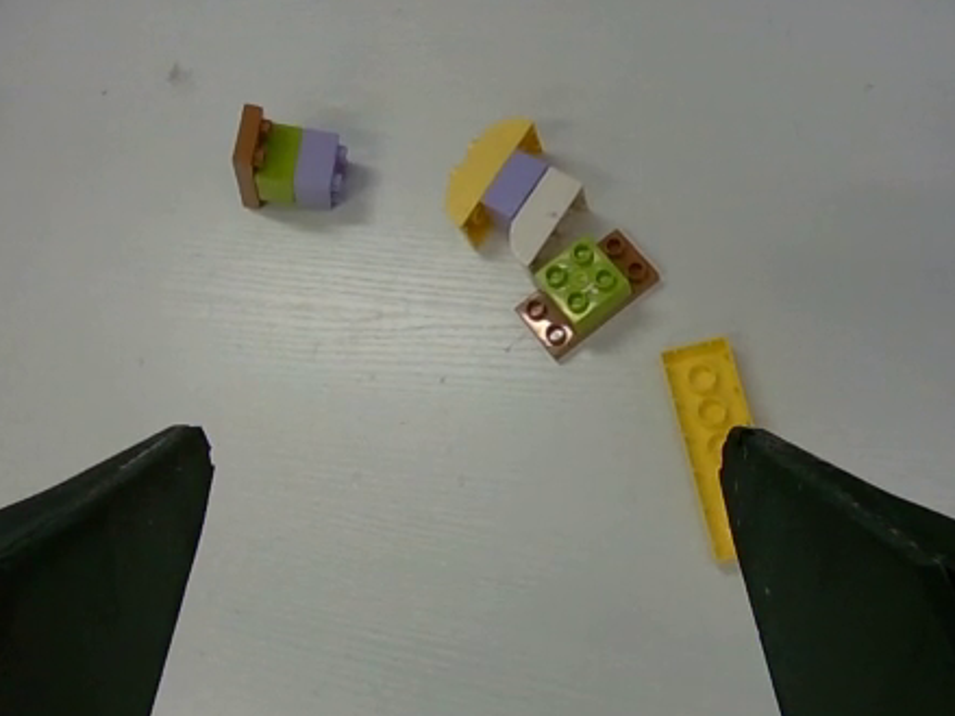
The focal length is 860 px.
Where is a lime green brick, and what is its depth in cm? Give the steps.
Pixel: (581, 279)
Endpoints: (560, 256), (611, 313)
Size in the image = sqrt((611 - 560)^2 + (313 - 256)^2) = 76 px
Physical size: about 3.4 cm
Distance = focal length * physical size / size in the image = 860 * 3.4 / 76 = 38.5 cm
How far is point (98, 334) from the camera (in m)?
0.479
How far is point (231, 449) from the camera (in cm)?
43.9
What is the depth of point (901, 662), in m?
0.087
